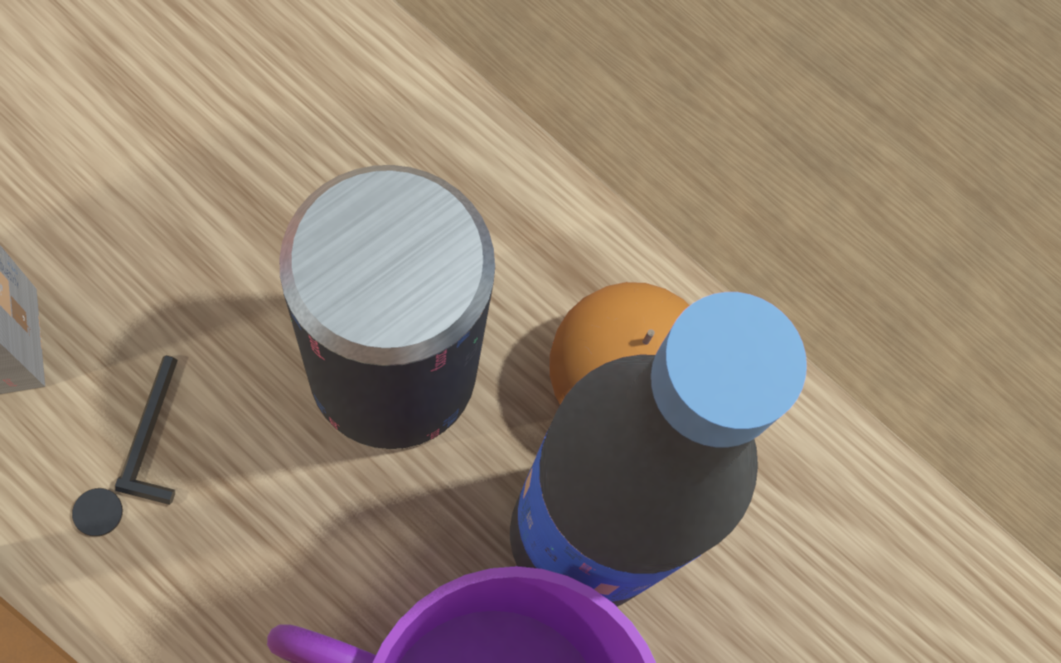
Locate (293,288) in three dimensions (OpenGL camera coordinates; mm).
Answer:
(-71, 13, -368)

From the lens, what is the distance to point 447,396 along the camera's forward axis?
42.7 cm

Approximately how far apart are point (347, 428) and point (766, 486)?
0.547ft

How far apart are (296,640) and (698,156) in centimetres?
94.8

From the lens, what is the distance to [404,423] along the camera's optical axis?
436 mm

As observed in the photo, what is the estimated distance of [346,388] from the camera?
1.316ft

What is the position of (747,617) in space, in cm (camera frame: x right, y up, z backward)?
(8.3, -11.0, -47.1)

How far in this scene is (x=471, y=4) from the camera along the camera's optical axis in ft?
4.187

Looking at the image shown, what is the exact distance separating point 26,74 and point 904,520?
0.406m

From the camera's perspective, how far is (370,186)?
1.247 feet

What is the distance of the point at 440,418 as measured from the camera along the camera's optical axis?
45.2cm

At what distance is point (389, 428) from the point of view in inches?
17.41

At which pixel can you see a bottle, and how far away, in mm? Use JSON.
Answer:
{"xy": [659, 449], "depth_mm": 286}

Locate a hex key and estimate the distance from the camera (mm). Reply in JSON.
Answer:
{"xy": [143, 439], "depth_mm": 465}

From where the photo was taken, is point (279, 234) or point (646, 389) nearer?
point (646, 389)

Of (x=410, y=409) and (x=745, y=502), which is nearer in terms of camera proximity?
(x=745, y=502)

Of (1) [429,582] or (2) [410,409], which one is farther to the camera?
(1) [429,582]

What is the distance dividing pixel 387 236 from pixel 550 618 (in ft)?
0.508

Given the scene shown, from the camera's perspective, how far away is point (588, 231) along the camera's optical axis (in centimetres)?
51.6
